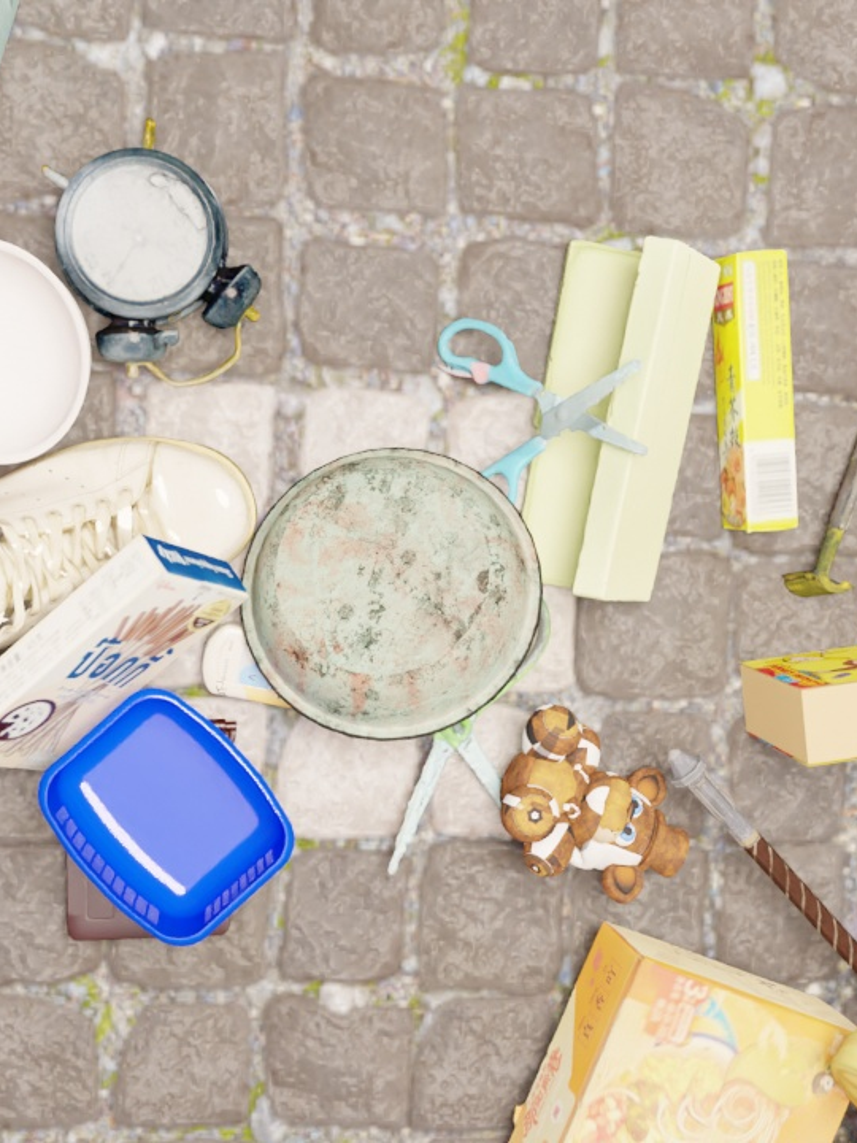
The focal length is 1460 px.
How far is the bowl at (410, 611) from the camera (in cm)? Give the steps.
Edge pixels: (241, 609), (544, 607)
Actual size: about 15.3 cm
Apparent size = sqrt((544 - 241)^2 + (609 - 607)^2) = 303 px
Depth = focal length * actual size / apparent size = 1460 * 15.3 / 303 = 73.7 cm
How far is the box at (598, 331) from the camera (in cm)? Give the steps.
Edge pixels: (646, 236), (582, 597)
Actual size: about 19.3 cm
Apparent size = sqrt((646 - 582)^2 + (597 - 236)^2) = 367 px
Depth = focal length * actual size / apparent size = 1460 * 19.3 / 367 = 76.8 cm
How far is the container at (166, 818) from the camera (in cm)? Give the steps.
Edge pixels: (71, 934), (257, 769)
Actual size: about 12.7 cm
Apparent size = sqrt((257 - 71)^2 + (934 - 769)^2) = 249 px
Depth = focal length * actual size / apparent size = 1460 * 12.7 / 249 = 74.5 cm
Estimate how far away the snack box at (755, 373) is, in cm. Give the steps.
Edge pixels: (748, 250), (760, 533)
Actual size: about 15.2 cm
Apparent size = sqrt((760 - 748)^2 + (533 - 250)^2) = 283 px
Depth = focal length * actual size / apparent size = 1460 * 15.2 / 283 = 78.4 cm
